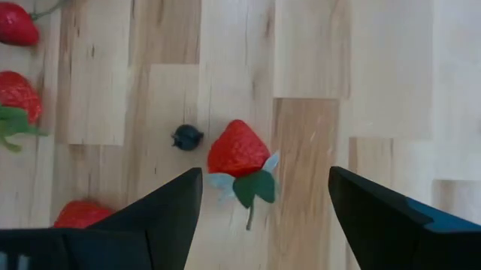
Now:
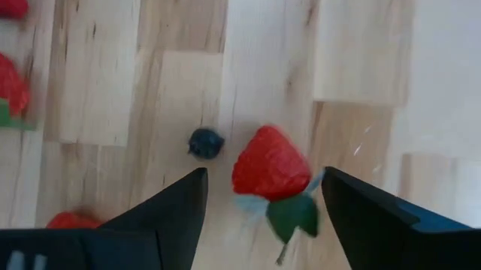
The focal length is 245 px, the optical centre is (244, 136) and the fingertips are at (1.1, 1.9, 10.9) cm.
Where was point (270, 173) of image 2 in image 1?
[236, 155]
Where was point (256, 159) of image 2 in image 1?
[225, 145]
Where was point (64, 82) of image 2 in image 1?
[70, 95]
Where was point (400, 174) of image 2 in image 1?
[349, 153]
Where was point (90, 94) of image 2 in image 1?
[91, 104]
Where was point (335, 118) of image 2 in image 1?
[292, 111]
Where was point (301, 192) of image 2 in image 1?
[260, 169]
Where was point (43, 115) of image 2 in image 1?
[54, 123]
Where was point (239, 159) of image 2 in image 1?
[212, 147]
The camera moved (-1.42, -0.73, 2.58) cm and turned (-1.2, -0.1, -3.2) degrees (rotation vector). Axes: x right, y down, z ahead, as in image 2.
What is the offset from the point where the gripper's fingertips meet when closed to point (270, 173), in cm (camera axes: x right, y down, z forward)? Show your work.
Match in image 1: (236, 155)
Lens distortion: small
Without the rotation = (236, 155) rotated by (1.2, 0.1, 3.2) degrees = (236, 149)
Shift in x = 236 - 270 = -34 px
Pixels from centre = 236 - 244 = -8 px
Depth = (focal length * move right - pixels from centre * move ahead) / shift = (245 * (-1.42) - (-8) * 2.58) / (-34) = (-347.9 - (-20.64)) / (-34) = -327.26 / (-34) = 9.6 cm
Right of the camera = (x - centre x) * depth / focal length = (270 - 244) * 9.6 / 245 = 1.0 cm
Down from the camera = (y - centre y) * depth / focal length = (173 - 136) * 9.6 / 245 = 1.4 cm
From the fingertips = (right, down, depth) - fingertips = (1.0, 1.4, 9.6) - (1.1, 1.9, 10.9) = (-0.1, -0.5, -1.3) cm
Is that point where the fingertips would close? yes
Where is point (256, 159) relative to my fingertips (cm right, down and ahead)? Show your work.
Match in image 1: (225, 145)
Lens distortion: small
Without the rotation = (225, 145) rotated by (1.2, 0.1, 3.2) degrees = (225, 139)
Shift in x = 225 - 256 = -31 px
Pixels from centre = 225 - 244 = -19 px
Depth = (focal length * move right - pixels from centre * move ahead) / shift = (245 * (-1.42) - (-19) * 2.58) / (-31) = (-347.9 - (-49.02)) / (-31) = -298.88 / (-31) = 9.6 cm
Right of the camera = (x - centre x) * depth / focal length = (256 - 244) * 9.6 / 245 = 0.5 cm
Down from the camera = (y - centre y) * depth / focal length = (159 - 136) * 9.6 / 245 = 0.9 cm
From the fingertips = (right, down, depth) - fingertips = (0.5, 0.9, 9.6) - (1.1, 1.9, 10.9) = (-0.6, -1.0, -1.3) cm
Is that point where the fingertips would close? maybe
